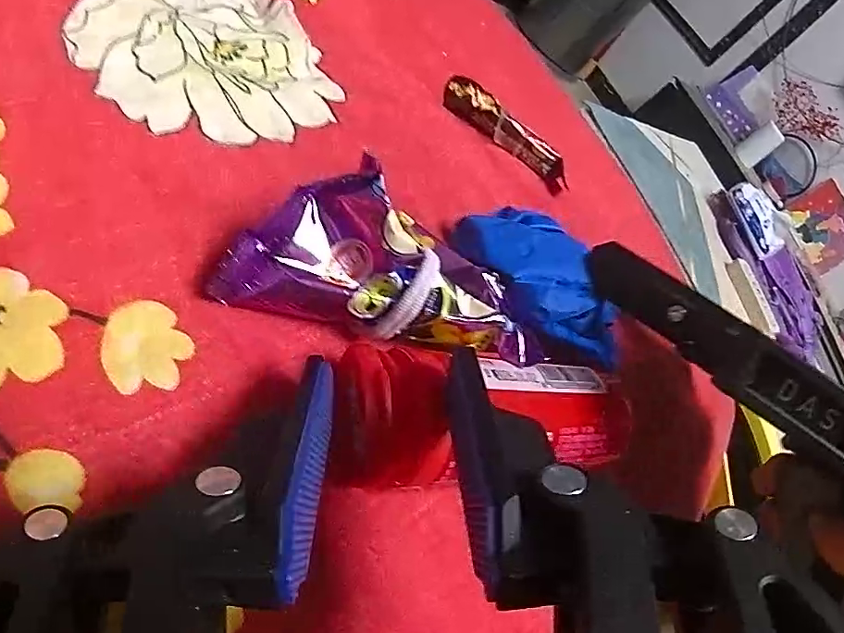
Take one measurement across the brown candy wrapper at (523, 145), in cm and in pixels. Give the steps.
Physical span ≈ 7.7 cm
Edge pixels: (447, 83), (565, 179)
Span in pixels = √((565 − 447)² + (179 − 83)²) = 152 px
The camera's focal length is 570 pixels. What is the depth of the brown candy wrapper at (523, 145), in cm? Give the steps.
Depth = focal length × physical span / span in pixels = 570 × 7.7 / 152 = 28.9 cm
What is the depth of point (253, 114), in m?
0.177
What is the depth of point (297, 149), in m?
0.181
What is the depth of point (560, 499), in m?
0.070
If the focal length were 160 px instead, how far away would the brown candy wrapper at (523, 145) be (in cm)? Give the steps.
Depth = focal length × physical span / span in pixels = 160 × 7.7 / 152 = 8.1 cm
